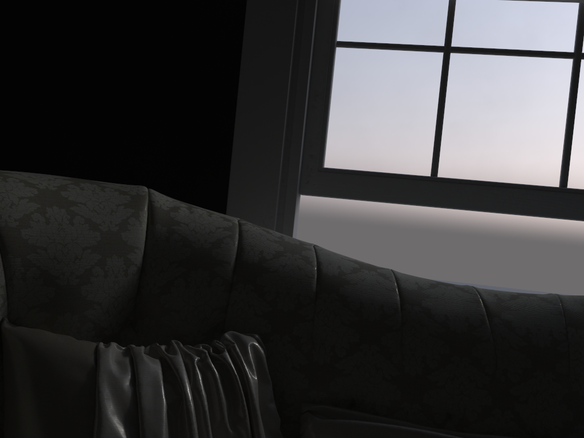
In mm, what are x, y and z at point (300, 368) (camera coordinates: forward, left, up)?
(1146, -20, -315)

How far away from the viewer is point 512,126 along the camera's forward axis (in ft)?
5.71

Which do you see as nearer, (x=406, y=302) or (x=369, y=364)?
(x=369, y=364)

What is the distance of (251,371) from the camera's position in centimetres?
103

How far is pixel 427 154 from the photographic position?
5.85 ft

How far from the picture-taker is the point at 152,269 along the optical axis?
1.16 m

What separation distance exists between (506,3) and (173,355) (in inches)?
62.9

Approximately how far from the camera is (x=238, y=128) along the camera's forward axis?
177cm

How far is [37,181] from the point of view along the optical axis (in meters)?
1.10

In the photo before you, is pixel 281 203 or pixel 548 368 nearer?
pixel 548 368

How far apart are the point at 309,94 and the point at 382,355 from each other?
3.38ft

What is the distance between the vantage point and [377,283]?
1257mm

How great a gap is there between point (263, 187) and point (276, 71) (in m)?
0.41

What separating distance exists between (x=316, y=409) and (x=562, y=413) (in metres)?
0.53

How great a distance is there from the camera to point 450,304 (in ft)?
4.03

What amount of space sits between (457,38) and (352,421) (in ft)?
4.48

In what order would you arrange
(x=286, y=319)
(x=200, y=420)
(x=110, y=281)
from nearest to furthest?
1. (x=200, y=420)
2. (x=110, y=281)
3. (x=286, y=319)

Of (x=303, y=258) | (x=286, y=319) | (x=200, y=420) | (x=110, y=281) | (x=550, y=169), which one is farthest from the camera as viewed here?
(x=550, y=169)

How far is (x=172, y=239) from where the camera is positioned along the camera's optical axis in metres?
1.19

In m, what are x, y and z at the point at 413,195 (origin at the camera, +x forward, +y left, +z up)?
(1.76, -0.42, 0.12)

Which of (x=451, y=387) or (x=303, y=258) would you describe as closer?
(x=451, y=387)

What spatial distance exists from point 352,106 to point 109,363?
1263 millimetres

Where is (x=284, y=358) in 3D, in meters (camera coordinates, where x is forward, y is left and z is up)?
(1.15, 0.02, -0.29)
